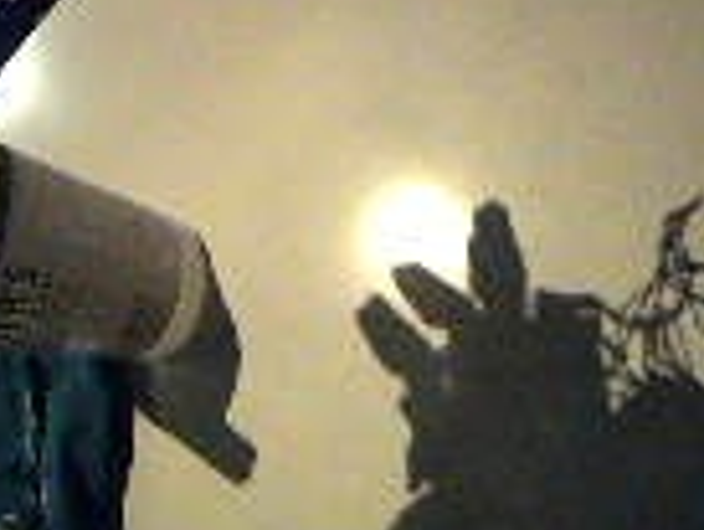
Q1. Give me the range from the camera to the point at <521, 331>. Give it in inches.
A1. approx. 5.5 inches

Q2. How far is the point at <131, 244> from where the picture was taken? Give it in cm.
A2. approx. 14.5 centimetres

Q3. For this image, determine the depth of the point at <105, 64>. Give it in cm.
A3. approx. 29.6 centimetres

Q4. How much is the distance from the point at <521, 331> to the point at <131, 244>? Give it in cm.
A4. approx. 15.9 centimetres

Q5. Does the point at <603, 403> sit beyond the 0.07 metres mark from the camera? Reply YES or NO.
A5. YES

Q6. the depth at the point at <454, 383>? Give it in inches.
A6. approx. 5.6 inches

